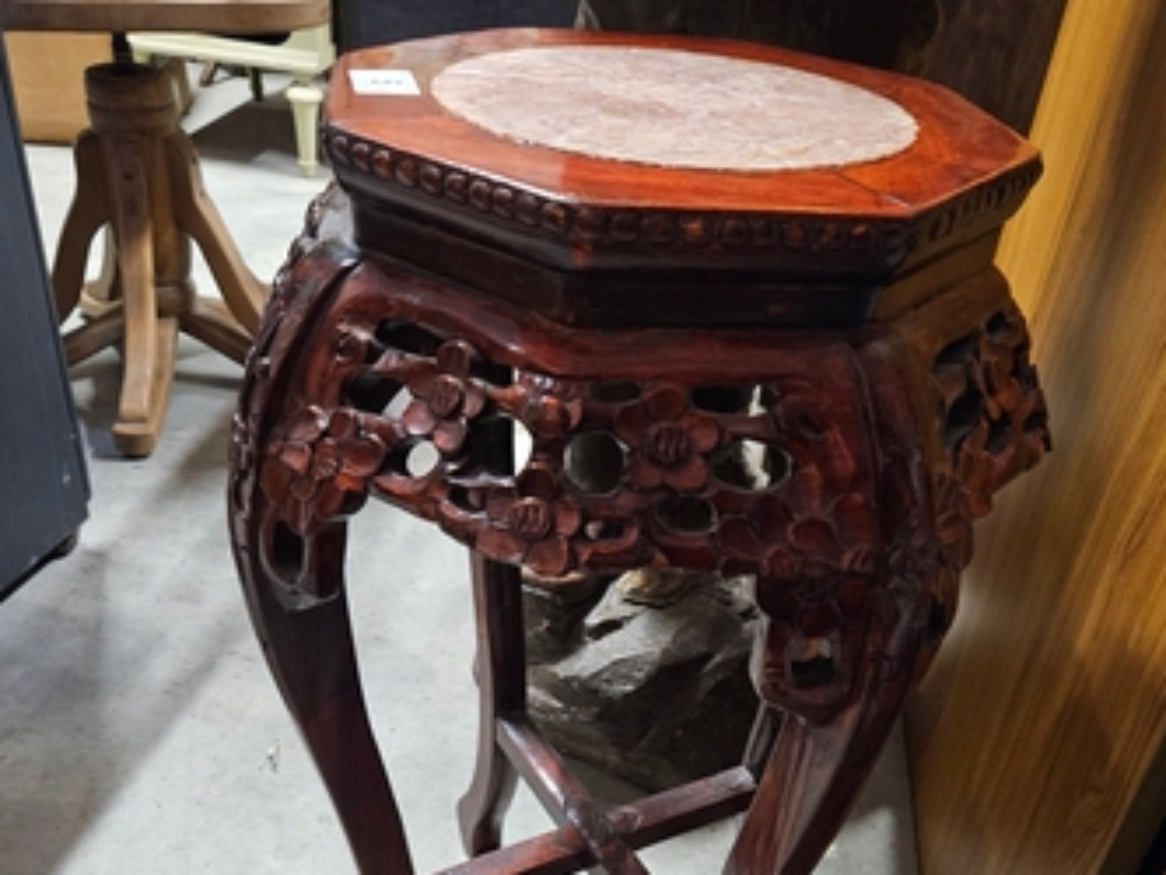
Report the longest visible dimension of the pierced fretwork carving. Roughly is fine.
Approximately 38 cm.
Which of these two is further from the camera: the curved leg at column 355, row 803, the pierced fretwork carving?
I'd go with the curved leg.
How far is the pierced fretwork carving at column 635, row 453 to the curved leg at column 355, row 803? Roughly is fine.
Just about 35 cm.
